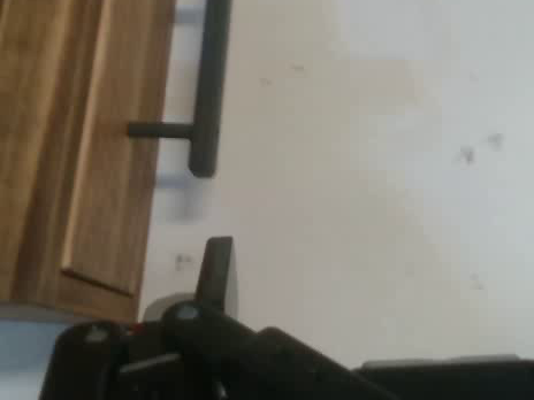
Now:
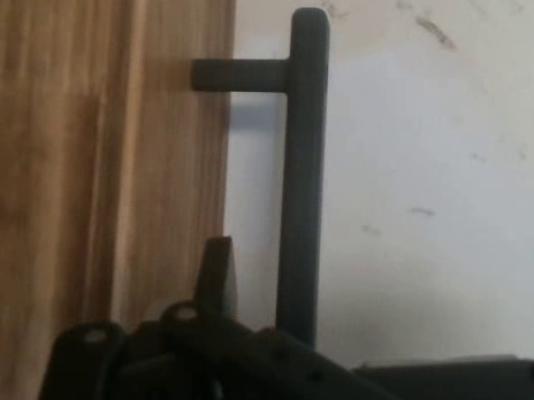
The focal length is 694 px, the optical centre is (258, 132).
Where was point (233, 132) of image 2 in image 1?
[175, 25]
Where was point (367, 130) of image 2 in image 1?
[264, 21]
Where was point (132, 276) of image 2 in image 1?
[111, 17]
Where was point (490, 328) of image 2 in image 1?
[338, 134]
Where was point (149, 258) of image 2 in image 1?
[120, 21]
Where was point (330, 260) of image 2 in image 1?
[237, 100]
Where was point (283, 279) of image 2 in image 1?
[202, 61]
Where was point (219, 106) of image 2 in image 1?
out of view
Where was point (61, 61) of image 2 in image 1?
out of view
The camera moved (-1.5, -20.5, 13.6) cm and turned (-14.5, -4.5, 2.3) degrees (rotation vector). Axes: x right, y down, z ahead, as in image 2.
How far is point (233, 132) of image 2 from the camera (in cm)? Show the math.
Match in image 1: (175, 25)
Lens distortion: small
Without the rotation = (175, 25) rotated by (14.5, 4.5, -2.3) degrees = (218, -162)
Parallax in y = -162 - 132 = -294 px
Pixels from centre = -162 - 132 = -294 px
Depth = (focal length · move down - pixels from centre · move ahead) / parallax = (694 · (-20.5) - (-294) · 13.6) / (-294) = (-14227 - (-3998.4)) / (-294) = -10228.6 / (-294) = 34.8 cm
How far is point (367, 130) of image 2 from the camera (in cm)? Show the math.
Match in image 1: (264, 21)
Lens distortion: small
Without the rotation = (264, 21) rotated by (14.5, 4.5, -2.3) degrees = (313, -173)
Parallax in y = -173 - 130 = -303 px
Pixels from centre = -173 - 132 = -305 px
Depth = (focal length · move down - pixels from centre · move ahead) / parallax = (694 · (-20.5) - (-305) · 13.6) / (-303) = (-14227 - (-4148)) / (-303) = -10079 / (-303) = 33.3 cm
